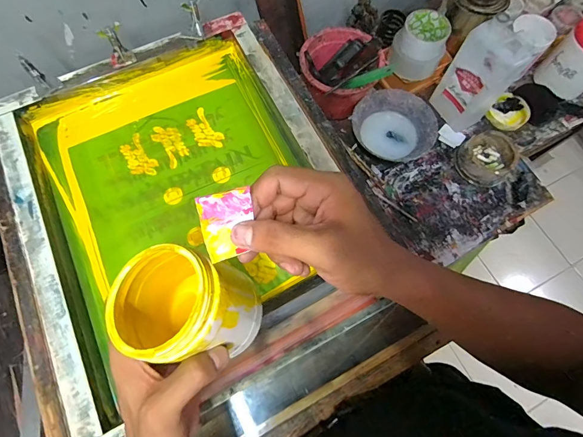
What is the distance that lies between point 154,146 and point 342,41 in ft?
1.347

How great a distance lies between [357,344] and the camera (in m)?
0.468

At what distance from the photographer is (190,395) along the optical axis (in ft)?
0.813

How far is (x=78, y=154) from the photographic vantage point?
20.51 inches

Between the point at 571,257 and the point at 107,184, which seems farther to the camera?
the point at 571,257

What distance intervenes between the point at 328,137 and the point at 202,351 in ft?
1.257

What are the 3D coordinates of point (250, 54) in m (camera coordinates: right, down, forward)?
(-0.066, -0.262, 0.534)

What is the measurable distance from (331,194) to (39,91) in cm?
51.9

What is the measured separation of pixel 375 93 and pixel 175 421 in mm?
633

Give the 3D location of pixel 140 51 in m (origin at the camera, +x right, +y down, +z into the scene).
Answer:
(-0.237, -0.263, 0.521)

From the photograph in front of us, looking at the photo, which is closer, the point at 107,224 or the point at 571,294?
the point at 107,224

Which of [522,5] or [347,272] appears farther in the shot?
[522,5]

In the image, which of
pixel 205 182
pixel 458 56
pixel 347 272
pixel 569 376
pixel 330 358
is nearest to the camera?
pixel 347 272

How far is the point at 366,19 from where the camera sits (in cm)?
66.9

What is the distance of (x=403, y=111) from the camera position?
69.7cm

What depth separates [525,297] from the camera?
1.105ft

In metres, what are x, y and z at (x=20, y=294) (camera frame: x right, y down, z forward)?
(-0.360, 0.099, 0.464)

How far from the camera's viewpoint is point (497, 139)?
0.666 metres

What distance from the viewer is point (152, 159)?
51.9 cm

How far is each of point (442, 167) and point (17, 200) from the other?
711mm

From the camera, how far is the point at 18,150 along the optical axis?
0.471 meters

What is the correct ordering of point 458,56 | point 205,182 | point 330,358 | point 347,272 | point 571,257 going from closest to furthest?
1. point 347,272
2. point 330,358
3. point 205,182
4. point 458,56
5. point 571,257

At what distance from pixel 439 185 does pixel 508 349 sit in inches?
16.46
